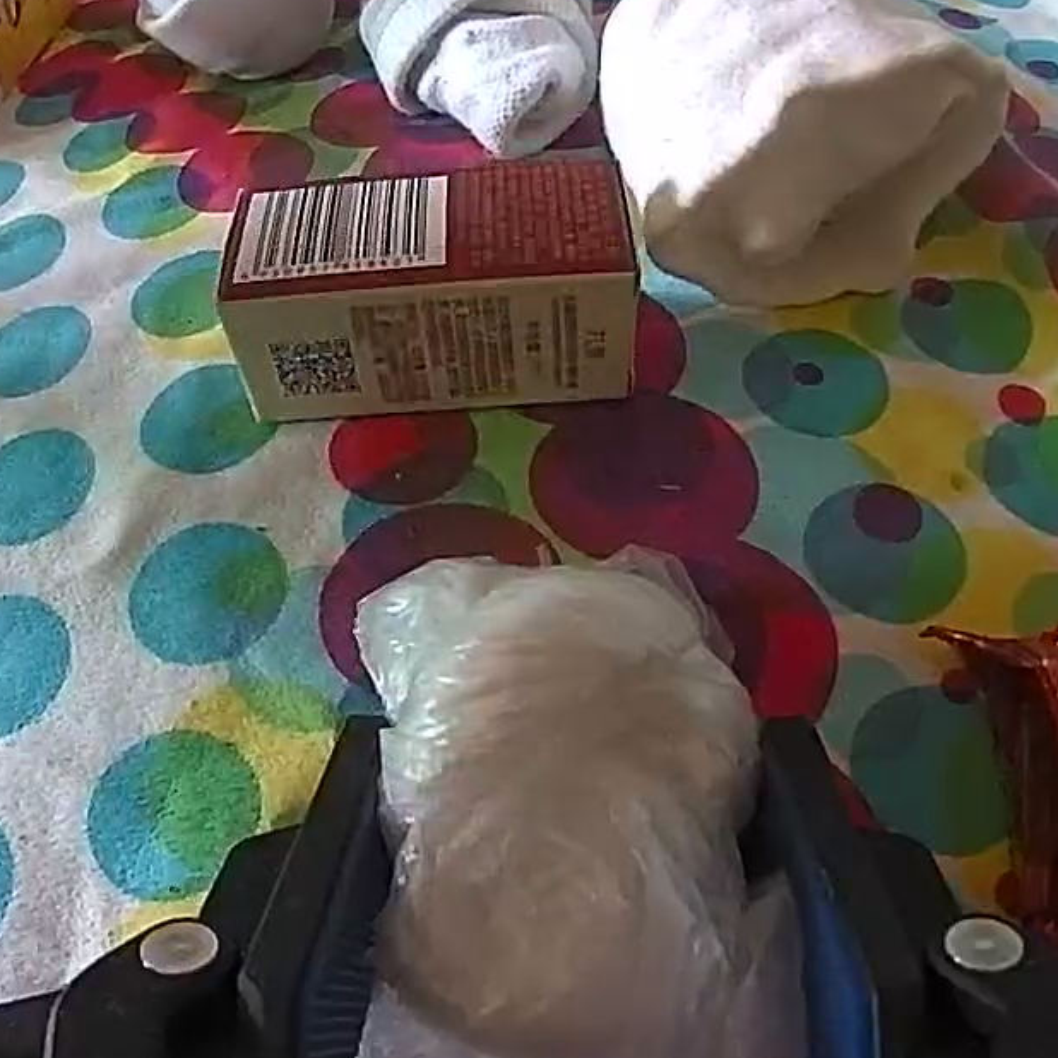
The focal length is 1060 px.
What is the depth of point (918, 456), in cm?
16.1
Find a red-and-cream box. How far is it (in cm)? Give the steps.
Position in the image: (488, 286)
Endpoints: (218, 302), (636, 275)
Size in the image = sqrt((636 - 218)**2 + (302 - 275)**2) = 419 px
Actual size ~ 6.1 cm
Distance = focal length * actual size / size in the image = 1060 * 6.1 / 419 = 15.4 cm
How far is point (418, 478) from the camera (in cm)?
16.0
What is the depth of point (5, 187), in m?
0.217
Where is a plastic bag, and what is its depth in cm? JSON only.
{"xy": [582, 1005], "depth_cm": 8.4}
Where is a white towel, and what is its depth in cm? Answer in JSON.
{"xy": [793, 117], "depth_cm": 15.0}
